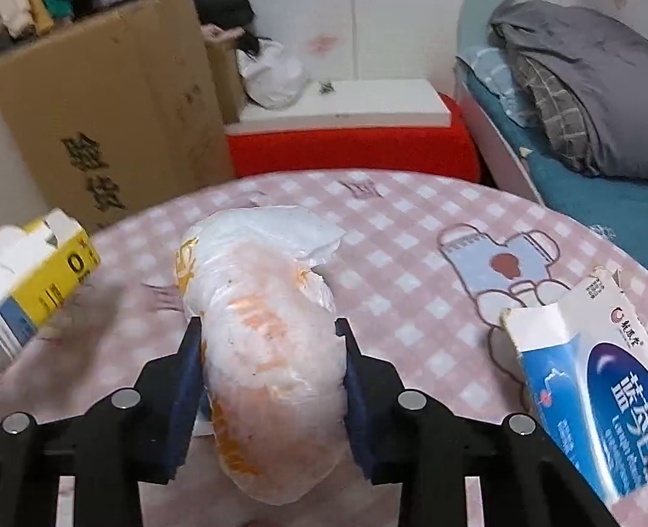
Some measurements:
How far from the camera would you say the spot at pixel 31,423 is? around 2.3 in
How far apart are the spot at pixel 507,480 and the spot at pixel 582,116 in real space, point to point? around 34.2 in
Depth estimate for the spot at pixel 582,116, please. around 25.3 in
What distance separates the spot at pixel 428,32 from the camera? around 43.6 in
